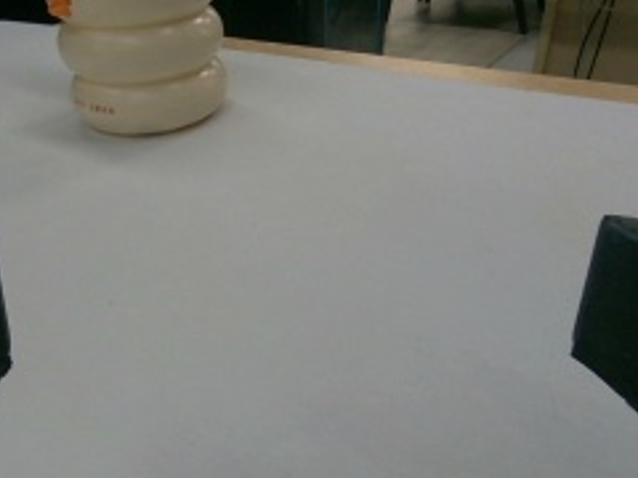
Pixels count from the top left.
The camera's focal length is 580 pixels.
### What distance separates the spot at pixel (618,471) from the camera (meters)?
Close to 0.160 m.

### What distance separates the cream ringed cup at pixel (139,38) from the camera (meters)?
Close to 0.317 m.

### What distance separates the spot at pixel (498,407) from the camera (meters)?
Close to 0.178 m.

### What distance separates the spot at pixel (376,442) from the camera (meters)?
Close to 0.167 m.

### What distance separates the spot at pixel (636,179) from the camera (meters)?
Close to 0.297 m.

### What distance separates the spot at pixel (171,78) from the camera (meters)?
Close to 0.338 m.

